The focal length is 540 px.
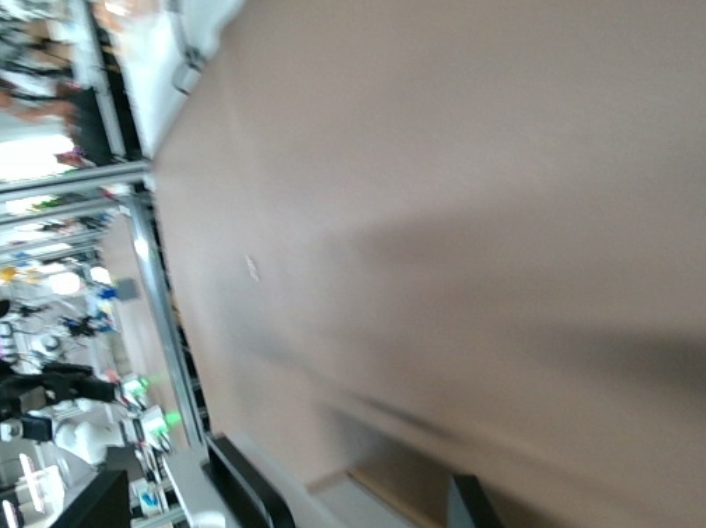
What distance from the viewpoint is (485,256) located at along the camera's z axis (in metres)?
0.323

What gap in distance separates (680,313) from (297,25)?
0.362 m

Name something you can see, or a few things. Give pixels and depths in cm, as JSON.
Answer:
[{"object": "handle", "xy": [256, 502], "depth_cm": 33.5}]

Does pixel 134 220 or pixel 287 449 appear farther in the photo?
pixel 134 220

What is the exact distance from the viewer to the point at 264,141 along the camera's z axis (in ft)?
1.886

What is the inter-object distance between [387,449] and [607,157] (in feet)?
1.139

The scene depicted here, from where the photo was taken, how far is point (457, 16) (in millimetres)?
297

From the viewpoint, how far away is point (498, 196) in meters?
0.302

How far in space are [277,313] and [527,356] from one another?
0.414m

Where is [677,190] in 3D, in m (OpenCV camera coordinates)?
(0.127, -0.029, 0.218)

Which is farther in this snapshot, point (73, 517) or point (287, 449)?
point (287, 449)

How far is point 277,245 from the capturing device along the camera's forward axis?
618mm

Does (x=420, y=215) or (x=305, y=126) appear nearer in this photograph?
(x=420, y=215)

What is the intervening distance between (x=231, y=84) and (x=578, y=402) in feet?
1.652

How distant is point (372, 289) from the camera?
0.452m

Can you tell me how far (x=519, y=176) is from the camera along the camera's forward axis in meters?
0.286

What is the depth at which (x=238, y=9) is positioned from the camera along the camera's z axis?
55.0cm

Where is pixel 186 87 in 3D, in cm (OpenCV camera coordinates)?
(-24.1, -25.5, 78.0)
